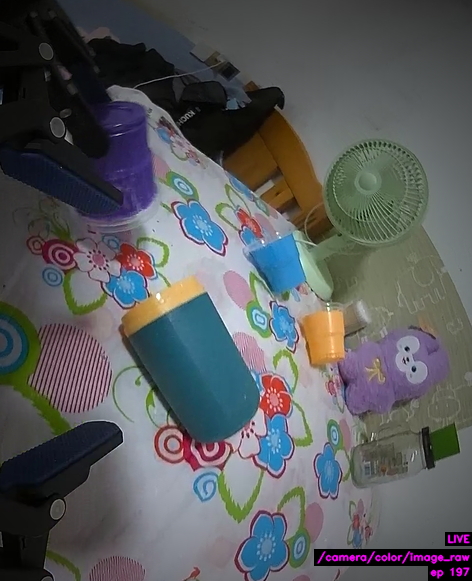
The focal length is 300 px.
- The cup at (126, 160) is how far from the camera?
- Around 16.9 cm.
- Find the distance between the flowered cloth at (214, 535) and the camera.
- Around 17.1 cm.
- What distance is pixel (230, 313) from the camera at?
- Around 32.8 cm.
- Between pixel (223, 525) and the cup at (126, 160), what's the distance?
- Around 27.9 cm.
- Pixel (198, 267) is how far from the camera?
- Around 32.2 cm.
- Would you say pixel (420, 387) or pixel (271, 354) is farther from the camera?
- Pixel (420, 387).
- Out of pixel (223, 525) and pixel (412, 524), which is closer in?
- Pixel (223, 525).
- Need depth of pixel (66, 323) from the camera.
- Around 17.2 cm.
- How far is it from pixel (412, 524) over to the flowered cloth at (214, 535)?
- Around 51.5 cm.
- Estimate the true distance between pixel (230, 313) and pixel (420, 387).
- Around 39.2 cm.
